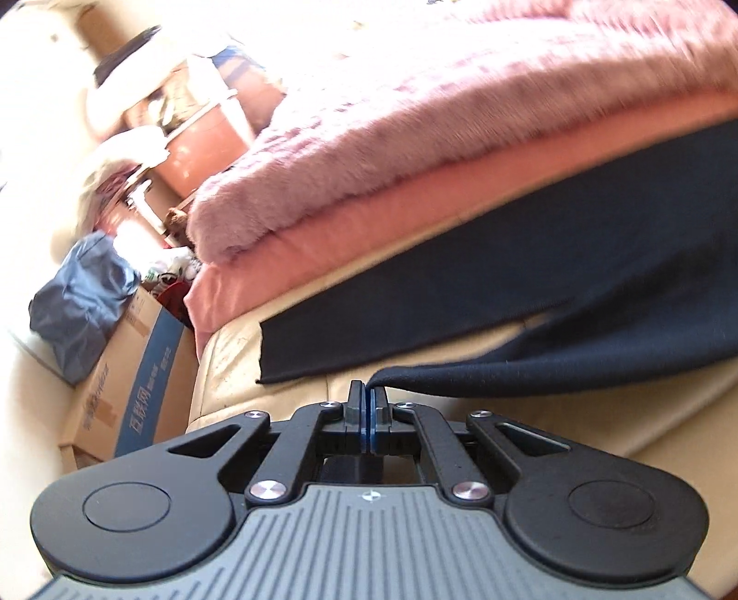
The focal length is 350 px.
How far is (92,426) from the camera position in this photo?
2.244 feet

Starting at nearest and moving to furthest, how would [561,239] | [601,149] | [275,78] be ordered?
[561,239] < [601,149] < [275,78]

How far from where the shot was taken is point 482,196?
418mm

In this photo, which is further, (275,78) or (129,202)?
(275,78)

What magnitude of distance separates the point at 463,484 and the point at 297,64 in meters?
2.295

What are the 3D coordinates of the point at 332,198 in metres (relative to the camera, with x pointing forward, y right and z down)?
(0.462, -0.050, -0.152)

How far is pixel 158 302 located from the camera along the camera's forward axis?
1.173 m

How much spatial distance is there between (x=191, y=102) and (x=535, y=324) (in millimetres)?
1783

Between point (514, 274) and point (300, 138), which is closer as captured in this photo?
point (514, 274)

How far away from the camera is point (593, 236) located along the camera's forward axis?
0.926 ft

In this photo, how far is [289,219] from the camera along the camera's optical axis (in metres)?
0.476

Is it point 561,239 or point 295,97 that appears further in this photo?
point 295,97

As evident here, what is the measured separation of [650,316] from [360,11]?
2.570 m

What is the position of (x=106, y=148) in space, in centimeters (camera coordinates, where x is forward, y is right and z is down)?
(92.8, -100.7, -61.2)

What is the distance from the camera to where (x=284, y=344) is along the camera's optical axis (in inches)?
15.65

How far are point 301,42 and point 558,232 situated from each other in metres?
2.317

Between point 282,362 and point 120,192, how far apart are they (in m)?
1.229

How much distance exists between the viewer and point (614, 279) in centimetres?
23.8

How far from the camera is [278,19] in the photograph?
1.623 m

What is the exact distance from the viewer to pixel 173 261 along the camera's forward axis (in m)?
1.244

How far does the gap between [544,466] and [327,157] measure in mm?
457

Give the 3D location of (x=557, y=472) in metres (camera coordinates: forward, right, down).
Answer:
(0.060, 0.041, 0.036)

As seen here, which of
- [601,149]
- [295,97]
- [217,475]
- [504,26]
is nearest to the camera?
[217,475]
